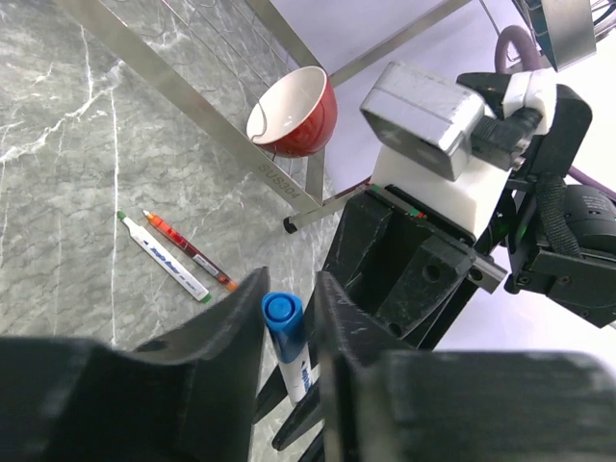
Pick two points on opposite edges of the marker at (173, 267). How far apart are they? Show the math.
True span ≈ 11.0 cm
Edges: (118, 213), (207, 301)
Apparent span = √((207 − 118)² + (301 − 213)²) = 125 px
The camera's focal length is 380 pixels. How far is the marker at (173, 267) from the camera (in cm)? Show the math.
Distance = focal length × true span ÷ apparent span = 380 × 11.0 ÷ 125 = 33.4 cm
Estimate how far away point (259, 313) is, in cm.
12.0
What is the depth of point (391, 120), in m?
0.139
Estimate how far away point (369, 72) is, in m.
0.658
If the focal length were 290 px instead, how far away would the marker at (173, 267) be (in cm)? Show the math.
Distance = focal length × true span ÷ apparent span = 290 × 11.0 ÷ 125 = 25.5 cm
